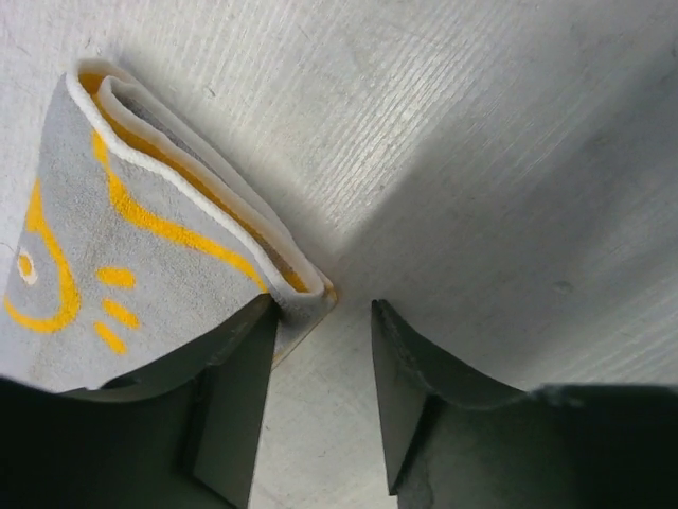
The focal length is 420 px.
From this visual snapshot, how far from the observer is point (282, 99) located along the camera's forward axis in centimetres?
13.5

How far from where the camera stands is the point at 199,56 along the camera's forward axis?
14.1 cm

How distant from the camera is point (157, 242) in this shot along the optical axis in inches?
6.26

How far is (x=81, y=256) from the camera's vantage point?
0.571 ft

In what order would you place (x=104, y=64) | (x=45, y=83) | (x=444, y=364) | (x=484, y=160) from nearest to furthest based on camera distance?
(x=444, y=364), (x=484, y=160), (x=104, y=64), (x=45, y=83)

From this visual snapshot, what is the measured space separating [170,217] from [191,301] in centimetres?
3.7

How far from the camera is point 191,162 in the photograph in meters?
0.139

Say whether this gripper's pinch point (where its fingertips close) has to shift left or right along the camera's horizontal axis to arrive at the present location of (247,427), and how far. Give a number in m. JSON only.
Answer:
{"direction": "left", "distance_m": 0.019}

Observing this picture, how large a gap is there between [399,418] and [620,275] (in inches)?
3.14

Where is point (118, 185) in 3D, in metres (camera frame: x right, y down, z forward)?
(-0.079, -0.027, 0.149)

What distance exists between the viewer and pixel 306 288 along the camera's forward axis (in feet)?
0.456

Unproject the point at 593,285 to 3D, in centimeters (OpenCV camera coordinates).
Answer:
(7.5, 0.8, 12.0)

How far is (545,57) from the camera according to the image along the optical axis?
10.4 centimetres

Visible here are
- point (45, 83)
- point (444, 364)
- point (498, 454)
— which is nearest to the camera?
point (498, 454)

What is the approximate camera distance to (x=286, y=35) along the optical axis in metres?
0.127

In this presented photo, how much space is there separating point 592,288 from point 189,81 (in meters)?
0.148

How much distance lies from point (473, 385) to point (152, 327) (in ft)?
0.501

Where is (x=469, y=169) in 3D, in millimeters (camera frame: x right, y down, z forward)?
(39, -26, 121)

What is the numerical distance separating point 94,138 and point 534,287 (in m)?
0.152

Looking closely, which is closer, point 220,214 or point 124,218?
point 220,214

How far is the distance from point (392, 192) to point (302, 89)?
1.70 inches

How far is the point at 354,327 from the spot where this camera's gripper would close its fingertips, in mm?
18

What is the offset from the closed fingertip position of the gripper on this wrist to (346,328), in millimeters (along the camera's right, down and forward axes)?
(9, 9, 12)

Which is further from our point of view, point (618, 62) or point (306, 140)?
point (306, 140)

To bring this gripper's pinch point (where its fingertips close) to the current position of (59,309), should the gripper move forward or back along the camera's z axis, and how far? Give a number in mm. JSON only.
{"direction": "forward", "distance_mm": 50}

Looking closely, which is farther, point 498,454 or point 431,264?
point 431,264

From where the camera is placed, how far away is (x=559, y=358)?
0.133 m
